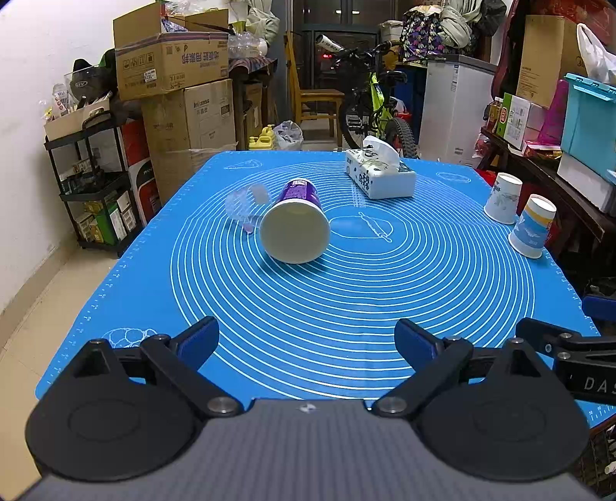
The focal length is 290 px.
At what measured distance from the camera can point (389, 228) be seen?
415mm

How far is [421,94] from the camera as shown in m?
1.861

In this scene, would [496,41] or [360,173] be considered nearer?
[360,173]

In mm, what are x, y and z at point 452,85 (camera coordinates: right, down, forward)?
(800, -919, 1266)

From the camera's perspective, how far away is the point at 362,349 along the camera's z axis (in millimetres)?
251

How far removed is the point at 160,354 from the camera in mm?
80

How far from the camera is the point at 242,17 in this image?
5.021ft

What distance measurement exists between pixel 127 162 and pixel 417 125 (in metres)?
1.999

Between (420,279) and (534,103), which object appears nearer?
(420,279)

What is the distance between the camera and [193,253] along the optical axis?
1.195ft

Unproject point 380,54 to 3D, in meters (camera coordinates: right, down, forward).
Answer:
(0.417, -1.129, 1.351)

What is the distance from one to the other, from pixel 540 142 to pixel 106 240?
178.4cm

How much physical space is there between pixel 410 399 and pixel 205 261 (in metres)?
0.330

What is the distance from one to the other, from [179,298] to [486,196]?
0.595m

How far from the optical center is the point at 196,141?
3.392 feet

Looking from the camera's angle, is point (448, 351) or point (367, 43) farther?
point (367, 43)

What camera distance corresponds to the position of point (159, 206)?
124.0cm

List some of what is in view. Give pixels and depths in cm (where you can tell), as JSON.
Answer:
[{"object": "purple cup", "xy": [295, 227], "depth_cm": 32.4}, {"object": "clear plastic cup", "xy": [242, 204]}, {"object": "tissue box", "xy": [380, 175], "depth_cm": 45.9}, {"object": "blue mat", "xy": [347, 308], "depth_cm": 29.2}]
